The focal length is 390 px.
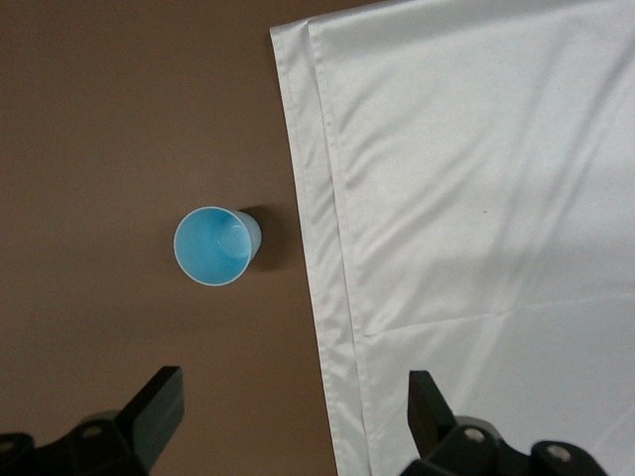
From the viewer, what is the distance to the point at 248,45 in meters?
0.41

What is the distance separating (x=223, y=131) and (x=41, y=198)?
0.24 meters

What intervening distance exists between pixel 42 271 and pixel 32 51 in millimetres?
257

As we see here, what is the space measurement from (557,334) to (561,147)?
207 millimetres

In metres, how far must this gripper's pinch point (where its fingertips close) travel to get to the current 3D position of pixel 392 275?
0.29

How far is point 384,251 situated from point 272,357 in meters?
0.18

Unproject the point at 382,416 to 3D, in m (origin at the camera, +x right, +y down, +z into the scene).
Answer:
(0.075, 0.211, 0.461)

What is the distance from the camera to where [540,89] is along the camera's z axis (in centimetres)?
39.5

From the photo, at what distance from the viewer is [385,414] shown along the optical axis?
0.46 metres

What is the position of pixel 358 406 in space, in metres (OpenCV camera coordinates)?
(0.046, 0.197, 0.462)

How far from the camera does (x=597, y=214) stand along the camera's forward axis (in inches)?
16.03

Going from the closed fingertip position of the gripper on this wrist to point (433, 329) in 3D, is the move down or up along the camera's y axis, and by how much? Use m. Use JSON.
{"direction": "down", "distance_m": 0.038}

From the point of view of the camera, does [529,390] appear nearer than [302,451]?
Yes

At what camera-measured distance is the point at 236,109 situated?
425 mm

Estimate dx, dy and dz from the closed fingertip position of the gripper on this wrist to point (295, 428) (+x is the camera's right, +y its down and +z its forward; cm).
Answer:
(-2.1, 16.9, 31.0)

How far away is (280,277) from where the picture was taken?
17.69 inches

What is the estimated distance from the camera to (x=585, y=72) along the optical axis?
1.276ft

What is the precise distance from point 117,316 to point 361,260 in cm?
30.8

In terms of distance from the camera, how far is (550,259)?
16.46 inches

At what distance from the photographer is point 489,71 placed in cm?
39.6

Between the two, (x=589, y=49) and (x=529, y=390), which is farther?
(x=529, y=390)

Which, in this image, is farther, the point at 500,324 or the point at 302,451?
the point at 302,451

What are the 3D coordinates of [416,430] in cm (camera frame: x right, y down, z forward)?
(3.4, 6.8, 13.7)

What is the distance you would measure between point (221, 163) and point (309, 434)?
13.58 inches

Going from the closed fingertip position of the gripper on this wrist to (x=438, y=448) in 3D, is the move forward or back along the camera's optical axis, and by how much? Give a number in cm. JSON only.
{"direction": "back", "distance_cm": 6.5}
